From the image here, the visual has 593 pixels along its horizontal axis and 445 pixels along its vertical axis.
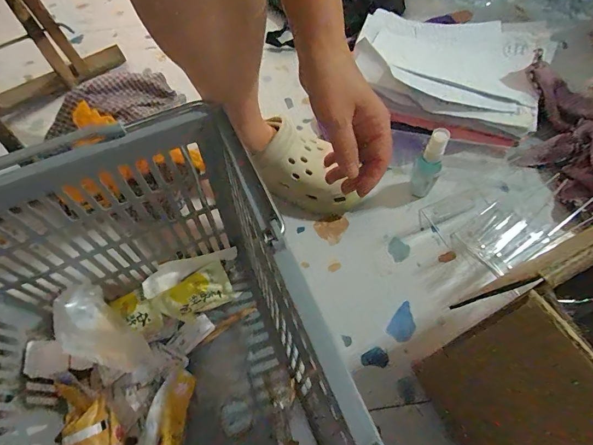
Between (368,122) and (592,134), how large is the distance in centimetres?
39.3

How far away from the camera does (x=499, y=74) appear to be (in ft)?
1.915

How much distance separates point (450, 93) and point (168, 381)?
1.805 ft

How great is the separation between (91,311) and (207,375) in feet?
0.472

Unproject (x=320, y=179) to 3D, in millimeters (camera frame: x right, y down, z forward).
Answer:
(33, -59, 487)

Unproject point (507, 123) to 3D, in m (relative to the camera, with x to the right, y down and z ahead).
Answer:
(0.316, -0.149, 0.534)

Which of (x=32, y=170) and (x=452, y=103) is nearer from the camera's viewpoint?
(x=32, y=170)

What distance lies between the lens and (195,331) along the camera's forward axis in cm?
43.9

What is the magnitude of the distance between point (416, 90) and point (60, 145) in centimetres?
47.8

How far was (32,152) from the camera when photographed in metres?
0.348

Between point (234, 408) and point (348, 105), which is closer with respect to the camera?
point (348, 105)

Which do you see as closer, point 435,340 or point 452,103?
point 435,340

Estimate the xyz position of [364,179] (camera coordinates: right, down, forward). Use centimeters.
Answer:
(6.6, -4.2, 34.8)

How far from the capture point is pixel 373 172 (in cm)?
34.5

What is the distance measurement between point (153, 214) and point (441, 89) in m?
0.470

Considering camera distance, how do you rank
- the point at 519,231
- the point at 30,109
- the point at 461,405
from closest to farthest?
1. the point at 461,405
2. the point at 519,231
3. the point at 30,109

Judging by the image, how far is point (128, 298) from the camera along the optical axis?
0.454m

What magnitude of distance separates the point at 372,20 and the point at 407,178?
32.7 cm

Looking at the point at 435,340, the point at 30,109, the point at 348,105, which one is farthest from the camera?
the point at 30,109

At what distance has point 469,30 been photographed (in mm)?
639

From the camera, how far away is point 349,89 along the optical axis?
323 mm

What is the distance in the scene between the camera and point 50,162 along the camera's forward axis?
0.359m

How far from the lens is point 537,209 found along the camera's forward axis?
497mm
